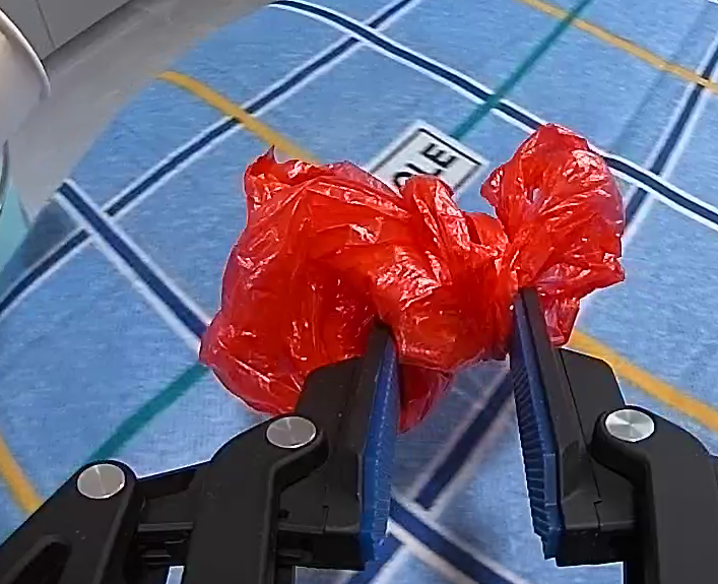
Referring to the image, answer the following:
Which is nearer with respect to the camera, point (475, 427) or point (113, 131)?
point (475, 427)

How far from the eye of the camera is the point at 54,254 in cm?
22.3

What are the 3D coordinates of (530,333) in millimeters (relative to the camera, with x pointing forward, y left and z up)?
(100, -28, -7)

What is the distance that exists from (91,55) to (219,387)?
1533mm

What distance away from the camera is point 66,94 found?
1344 mm

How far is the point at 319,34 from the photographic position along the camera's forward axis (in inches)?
11.60

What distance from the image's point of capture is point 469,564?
0.159 metres

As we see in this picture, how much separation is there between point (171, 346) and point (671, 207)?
19.0 cm

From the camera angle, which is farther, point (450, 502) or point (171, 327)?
point (171, 327)

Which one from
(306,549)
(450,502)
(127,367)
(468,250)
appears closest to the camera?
(306,549)

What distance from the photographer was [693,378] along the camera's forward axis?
181 mm

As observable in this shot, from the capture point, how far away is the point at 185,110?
269 mm

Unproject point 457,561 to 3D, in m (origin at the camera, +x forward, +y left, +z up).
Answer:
(0.160, -0.024, -0.075)

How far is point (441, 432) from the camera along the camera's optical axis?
0.183 meters

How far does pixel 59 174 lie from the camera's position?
3.894 ft

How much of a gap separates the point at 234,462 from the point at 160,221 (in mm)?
171

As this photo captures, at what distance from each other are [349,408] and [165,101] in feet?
0.759

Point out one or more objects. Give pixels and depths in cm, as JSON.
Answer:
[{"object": "red plastic bag", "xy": [396, 260], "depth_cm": 11.2}]
